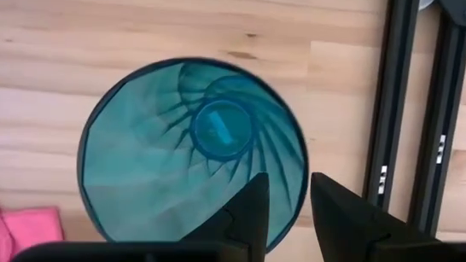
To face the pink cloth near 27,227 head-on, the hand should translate 23.5 cm to the left and 11.4 cm down.
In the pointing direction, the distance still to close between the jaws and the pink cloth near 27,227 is 11.4 cm.
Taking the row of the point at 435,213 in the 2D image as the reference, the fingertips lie above it.
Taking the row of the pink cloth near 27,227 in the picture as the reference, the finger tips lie above it.
